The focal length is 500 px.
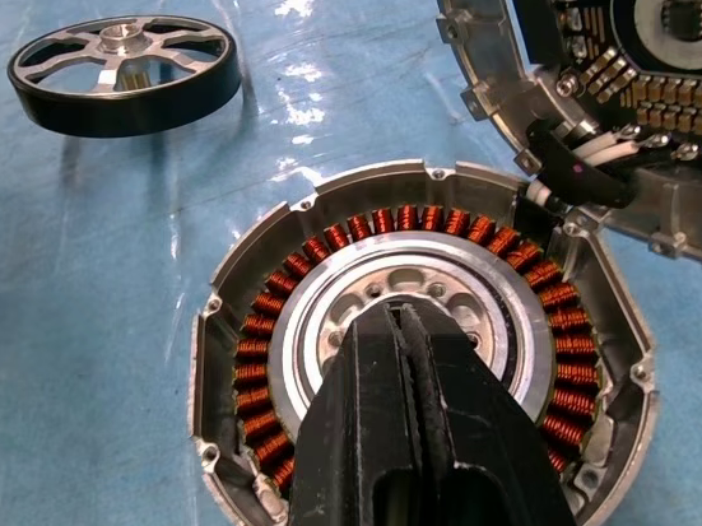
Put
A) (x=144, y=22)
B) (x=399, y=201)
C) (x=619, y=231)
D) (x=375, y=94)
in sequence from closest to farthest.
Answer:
(x=619, y=231) → (x=399, y=201) → (x=375, y=94) → (x=144, y=22)

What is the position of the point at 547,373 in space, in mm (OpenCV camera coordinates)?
(39, 22, 101)

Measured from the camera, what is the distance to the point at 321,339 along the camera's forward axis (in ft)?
0.368

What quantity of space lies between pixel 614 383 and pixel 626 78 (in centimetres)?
5.9

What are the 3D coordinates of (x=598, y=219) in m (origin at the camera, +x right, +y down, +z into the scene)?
(0.052, -0.009, 0.107)

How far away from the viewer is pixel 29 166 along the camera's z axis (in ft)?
0.705

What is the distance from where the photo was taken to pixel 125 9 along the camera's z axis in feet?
0.871

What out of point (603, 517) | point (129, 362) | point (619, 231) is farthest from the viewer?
point (129, 362)

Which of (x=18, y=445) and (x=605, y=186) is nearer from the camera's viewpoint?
(x=605, y=186)

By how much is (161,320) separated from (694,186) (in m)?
0.141

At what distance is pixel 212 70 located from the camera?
7.41 inches

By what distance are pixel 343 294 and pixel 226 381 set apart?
0.033 meters

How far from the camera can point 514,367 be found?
0.339 feet

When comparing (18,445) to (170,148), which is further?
(170,148)

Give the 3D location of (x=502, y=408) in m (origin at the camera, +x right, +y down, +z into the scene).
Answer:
(0.020, 0.019, 0.066)

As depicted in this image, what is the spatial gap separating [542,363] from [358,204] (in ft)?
0.187

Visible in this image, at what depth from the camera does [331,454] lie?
0.199 feet

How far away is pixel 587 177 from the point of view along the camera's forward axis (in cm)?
10.0

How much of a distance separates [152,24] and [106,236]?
0.352 feet

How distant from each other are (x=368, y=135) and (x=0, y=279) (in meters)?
0.146

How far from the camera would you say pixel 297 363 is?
11.1cm

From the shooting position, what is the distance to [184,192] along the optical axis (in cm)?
18.7

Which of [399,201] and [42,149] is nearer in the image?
[399,201]
